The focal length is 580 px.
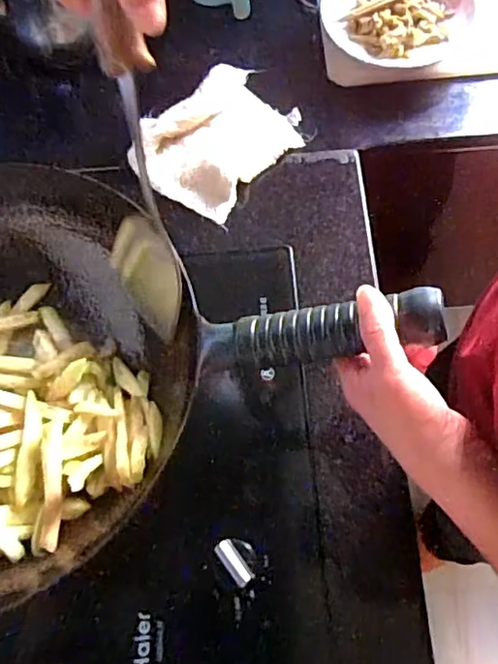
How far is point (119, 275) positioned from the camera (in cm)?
50.5

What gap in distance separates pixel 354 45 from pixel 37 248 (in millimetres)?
441

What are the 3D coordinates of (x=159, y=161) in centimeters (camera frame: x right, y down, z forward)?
(-9.9, -20.3, 66.9)

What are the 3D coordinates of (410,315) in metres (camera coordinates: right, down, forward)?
(0.101, -0.013, 0.344)

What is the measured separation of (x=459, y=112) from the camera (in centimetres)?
66.1

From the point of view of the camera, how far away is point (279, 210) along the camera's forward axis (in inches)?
25.11

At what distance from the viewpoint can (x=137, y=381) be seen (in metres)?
0.48

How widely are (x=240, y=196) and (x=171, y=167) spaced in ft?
0.29

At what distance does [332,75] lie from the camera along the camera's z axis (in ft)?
2.24

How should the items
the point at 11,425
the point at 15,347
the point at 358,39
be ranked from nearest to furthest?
the point at 11,425 → the point at 15,347 → the point at 358,39

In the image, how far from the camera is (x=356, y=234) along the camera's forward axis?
0.62 m

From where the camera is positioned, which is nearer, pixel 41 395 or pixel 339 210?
pixel 41 395

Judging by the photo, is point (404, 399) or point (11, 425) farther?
point (11, 425)

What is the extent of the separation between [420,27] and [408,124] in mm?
122

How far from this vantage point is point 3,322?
1.714 ft

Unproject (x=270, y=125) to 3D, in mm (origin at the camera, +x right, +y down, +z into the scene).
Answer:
(30, -252, 673)

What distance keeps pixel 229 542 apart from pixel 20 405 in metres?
0.20

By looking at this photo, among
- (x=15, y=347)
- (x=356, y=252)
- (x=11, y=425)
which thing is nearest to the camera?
(x=11, y=425)

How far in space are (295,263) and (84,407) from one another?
261mm

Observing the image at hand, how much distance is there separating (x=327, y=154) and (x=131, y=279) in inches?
11.83

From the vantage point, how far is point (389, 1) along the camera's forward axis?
665mm

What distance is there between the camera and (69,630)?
1.637ft
